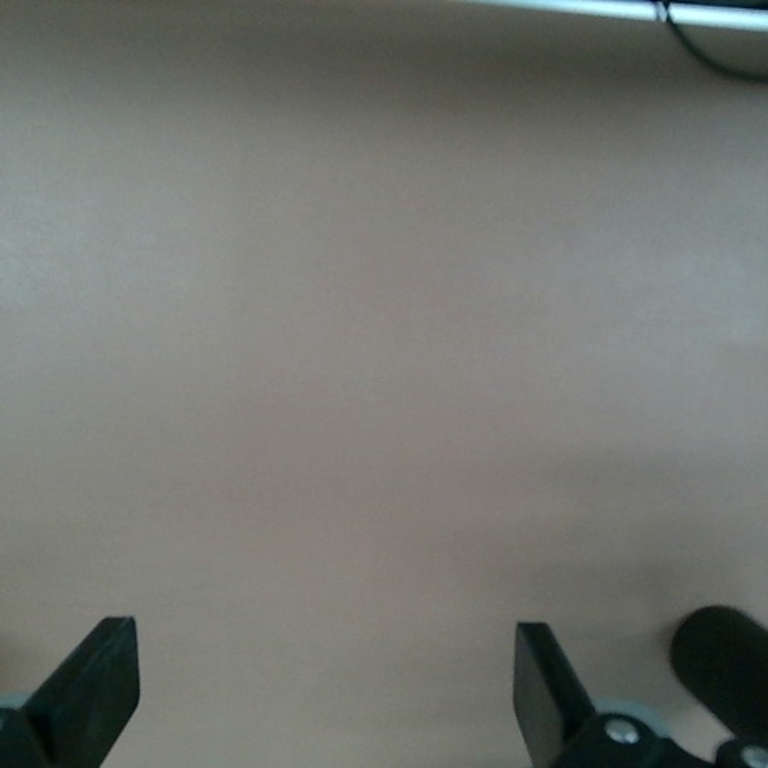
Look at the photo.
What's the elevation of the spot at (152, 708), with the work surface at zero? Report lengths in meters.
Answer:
It's 0.000 m up.
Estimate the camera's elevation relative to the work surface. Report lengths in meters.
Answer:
It's 0.579 m up.
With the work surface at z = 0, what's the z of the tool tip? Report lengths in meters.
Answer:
The drop is 0.422 m.
